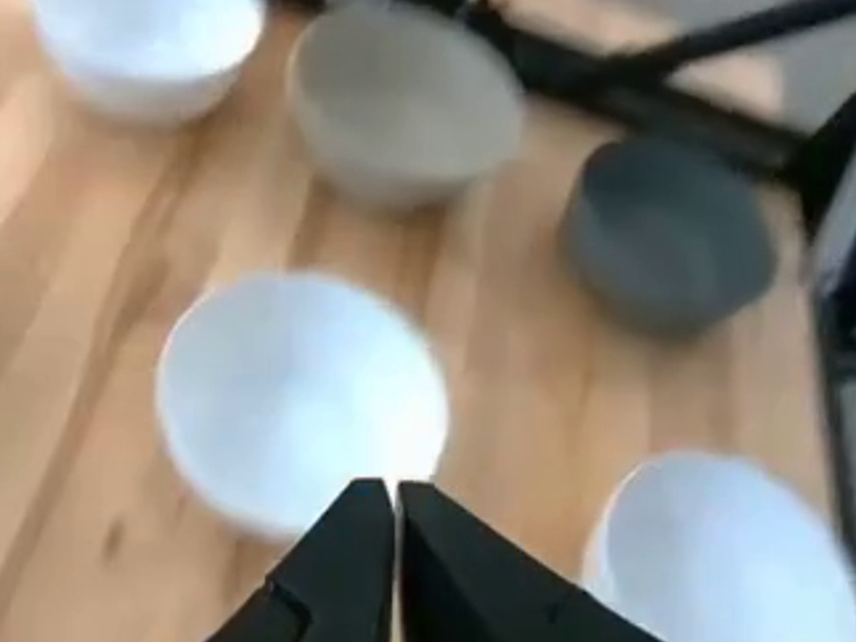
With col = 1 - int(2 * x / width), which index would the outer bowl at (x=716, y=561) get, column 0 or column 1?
Column 0

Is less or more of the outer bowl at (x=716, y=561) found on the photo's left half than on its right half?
Less

